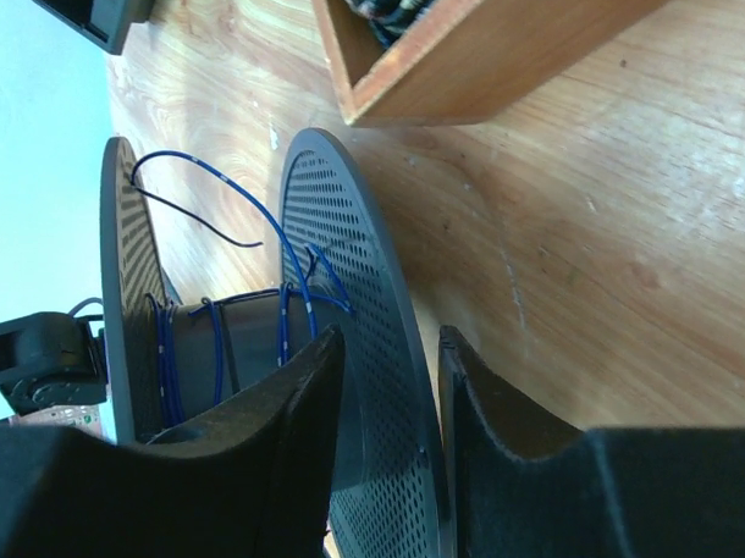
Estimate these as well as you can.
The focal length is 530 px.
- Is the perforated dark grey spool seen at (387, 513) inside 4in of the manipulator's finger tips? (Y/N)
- Y
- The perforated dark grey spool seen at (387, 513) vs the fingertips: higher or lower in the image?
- lower
